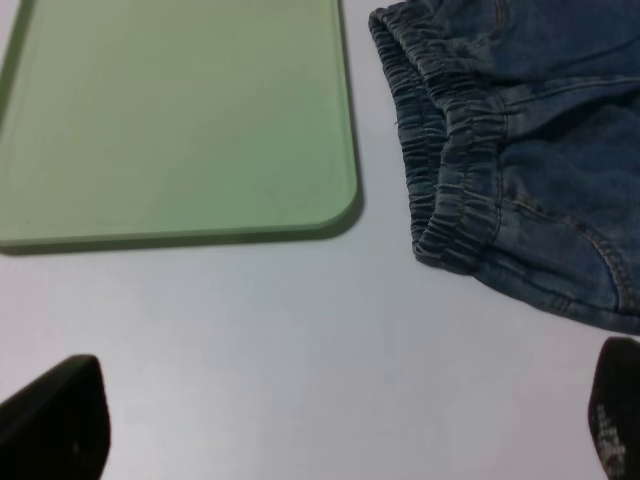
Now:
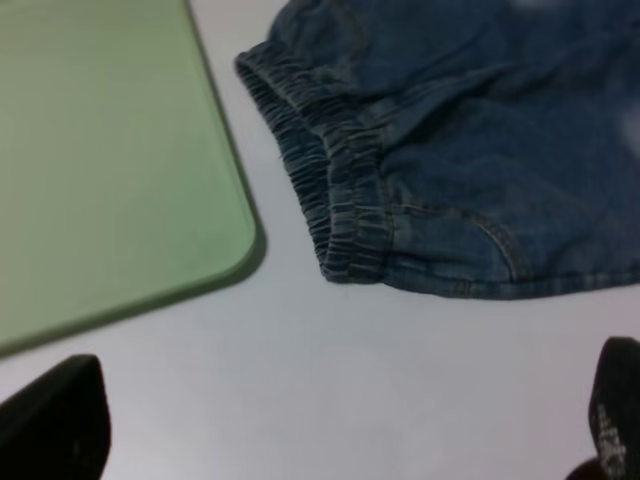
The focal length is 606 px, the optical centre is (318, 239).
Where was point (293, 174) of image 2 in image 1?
[405, 143]
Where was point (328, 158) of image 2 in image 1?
[446, 135]
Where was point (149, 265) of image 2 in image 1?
[243, 201]
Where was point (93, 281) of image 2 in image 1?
[186, 204]
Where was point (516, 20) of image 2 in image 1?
out of view
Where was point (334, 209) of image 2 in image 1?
[441, 189]
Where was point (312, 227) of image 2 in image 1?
[413, 202]
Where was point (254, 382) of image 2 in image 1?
[322, 343]
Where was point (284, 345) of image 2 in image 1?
[360, 314]
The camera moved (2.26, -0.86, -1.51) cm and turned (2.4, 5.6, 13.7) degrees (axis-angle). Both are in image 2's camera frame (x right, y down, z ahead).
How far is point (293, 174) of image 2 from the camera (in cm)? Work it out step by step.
In image 1: (405, 143)
Lens distortion: small
Without the rotation = (405, 143) rotated by (-2.4, -5.6, -13.7) degrees = (324, 159)
Parallax in x = 324 - 293 = 31 px
Pixels from centre = 324 - 318 = 6 px
Depth = (focal length * move right - pixels from centre * move ahead) / parallax = (606 * 2.26 - 6 * (-1.51)) / 31 = (1369.56 - (-9.06)) / 31 = 1378.62 / 31 = 44.5 cm
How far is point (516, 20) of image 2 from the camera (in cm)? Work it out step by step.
In image 1: out of view, so can't triangulate
Depth by eye ~ 51.1 cm
